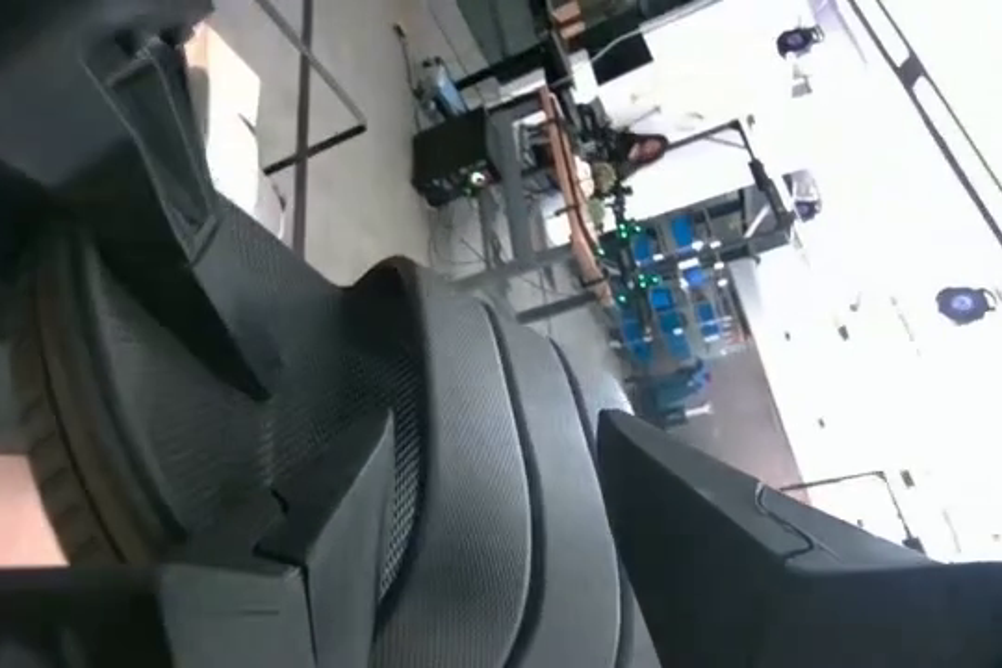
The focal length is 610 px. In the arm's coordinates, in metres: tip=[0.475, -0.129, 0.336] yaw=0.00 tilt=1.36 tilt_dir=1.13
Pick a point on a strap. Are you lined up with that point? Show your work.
Strap: pixel (475, 427)
Spot straight below the gripper: (482, 439)
Gap right in the picture ≈ -0.001 m
Gap up in the picture ≈ 0.002 m
Picture right, in the arm's axes = (cos(yaw), sin(yaw)) = (cos(0.00), sin(0.00)) = (1.000, 0.000)
Picture up, in the arm's axes = (-sin(yaw), cos(yaw)) = (0.000, 1.000)
Move = gap right × picture right + gap up × picture up = -0.001 × (1.000, 0.000) + 0.002 × (0.000, 1.000) = (-0.001, 0.002) m
Target = tip + move = (0.475, -0.129) + (-0.001, 0.002) = (0.474, -0.127) m
Distance to move = √((-0.001)² + 0.002²) = 0.002 m
Lined up (within 0.02 m)? 0.002 < 0.02, so yes
